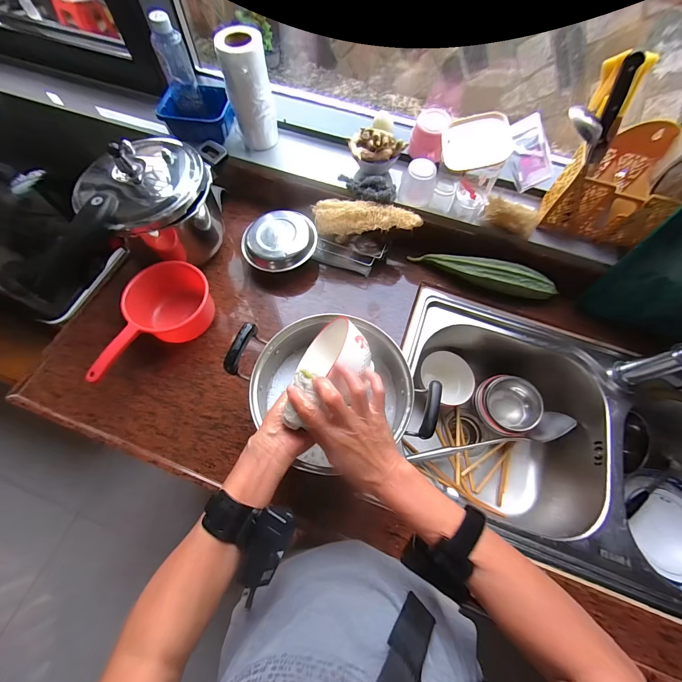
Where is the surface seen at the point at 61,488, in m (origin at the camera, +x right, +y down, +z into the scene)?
(-1.402, 0.738, 1.550)

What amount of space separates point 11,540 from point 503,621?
7.048 feet

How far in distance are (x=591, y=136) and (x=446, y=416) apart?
58.0 centimetres

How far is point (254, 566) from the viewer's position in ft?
0.969

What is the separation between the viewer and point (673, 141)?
18.78 inches

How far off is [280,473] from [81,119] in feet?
3.703

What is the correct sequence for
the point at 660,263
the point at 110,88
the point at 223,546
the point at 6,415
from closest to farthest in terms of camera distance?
the point at 223,546
the point at 660,263
the point at 110,88
the point at 6,415

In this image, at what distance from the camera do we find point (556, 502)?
619 millimetres

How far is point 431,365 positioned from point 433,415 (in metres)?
0.441

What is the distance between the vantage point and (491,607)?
265mm

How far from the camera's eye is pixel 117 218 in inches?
20.05

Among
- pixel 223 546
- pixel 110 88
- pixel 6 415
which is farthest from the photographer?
pixel 6 415

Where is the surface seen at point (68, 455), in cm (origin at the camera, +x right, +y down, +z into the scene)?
(-139.2, 58.5, 157.5)

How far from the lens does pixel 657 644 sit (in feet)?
1.380

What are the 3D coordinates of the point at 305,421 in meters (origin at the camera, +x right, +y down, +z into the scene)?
(-0.038, 0.087, 0.334)

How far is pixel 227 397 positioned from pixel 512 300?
0.589 meters

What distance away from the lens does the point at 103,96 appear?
117.3 cm

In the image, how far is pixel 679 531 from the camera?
631 millimetres

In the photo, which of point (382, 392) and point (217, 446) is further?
point (217, 446)

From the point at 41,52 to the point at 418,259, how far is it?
4.601 feet

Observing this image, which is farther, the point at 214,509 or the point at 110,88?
the point at 110,88

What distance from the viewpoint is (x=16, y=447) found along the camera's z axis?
144.2cm

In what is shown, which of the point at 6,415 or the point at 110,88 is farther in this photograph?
the point at 6,415
